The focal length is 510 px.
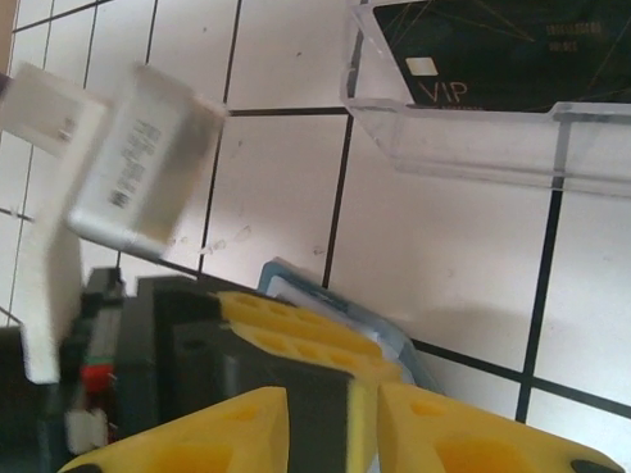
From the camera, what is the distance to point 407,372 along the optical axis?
203 millimetres

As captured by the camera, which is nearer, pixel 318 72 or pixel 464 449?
pixel 464 449

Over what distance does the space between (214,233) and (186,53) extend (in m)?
0.129

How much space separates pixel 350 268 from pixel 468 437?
0.169 m

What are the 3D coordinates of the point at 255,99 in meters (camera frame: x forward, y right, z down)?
(0.290, -0.034, -0.079)

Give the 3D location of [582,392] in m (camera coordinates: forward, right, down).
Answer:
(0.171, 0.091, 0.053)

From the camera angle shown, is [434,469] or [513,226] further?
[513,226]

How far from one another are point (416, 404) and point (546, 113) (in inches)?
5.67

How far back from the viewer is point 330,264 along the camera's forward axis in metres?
0.247

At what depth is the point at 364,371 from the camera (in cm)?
14.7

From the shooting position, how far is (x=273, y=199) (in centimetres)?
27.6

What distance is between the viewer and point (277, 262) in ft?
0.887

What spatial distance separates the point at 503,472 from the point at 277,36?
26.1 cm

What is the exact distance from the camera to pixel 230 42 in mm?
309

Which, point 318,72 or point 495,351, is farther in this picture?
point 318,72

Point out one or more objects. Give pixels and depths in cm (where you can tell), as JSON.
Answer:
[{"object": "clear stand", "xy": [513, 150]}, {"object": "dark card", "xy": [526, 46], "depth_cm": 14.9}]

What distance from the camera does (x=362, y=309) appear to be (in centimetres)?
23.0

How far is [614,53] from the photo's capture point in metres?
0.137
